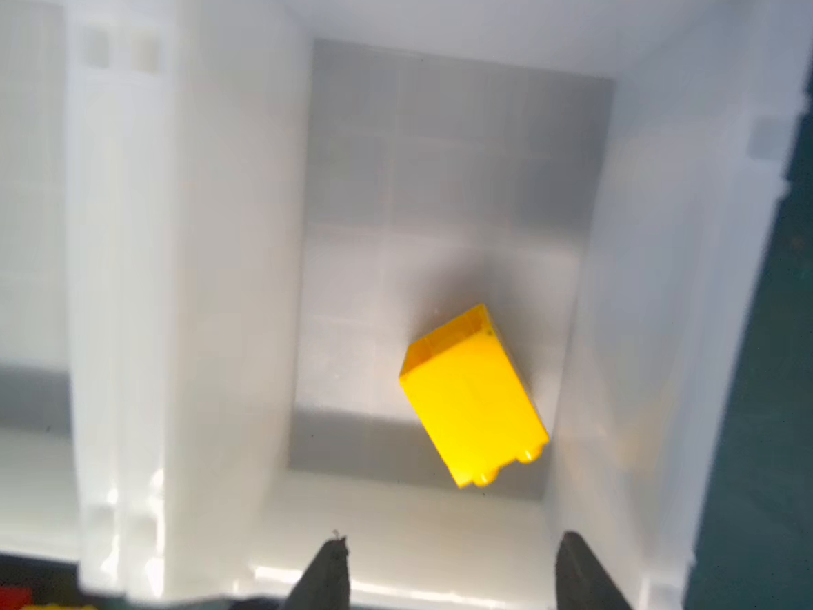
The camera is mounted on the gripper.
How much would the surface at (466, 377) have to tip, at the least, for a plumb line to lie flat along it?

87 deg.

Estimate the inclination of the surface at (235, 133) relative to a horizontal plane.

89 deg.

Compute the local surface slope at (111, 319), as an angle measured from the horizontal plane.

7 deg.

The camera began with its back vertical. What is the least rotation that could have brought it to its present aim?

77 deg.

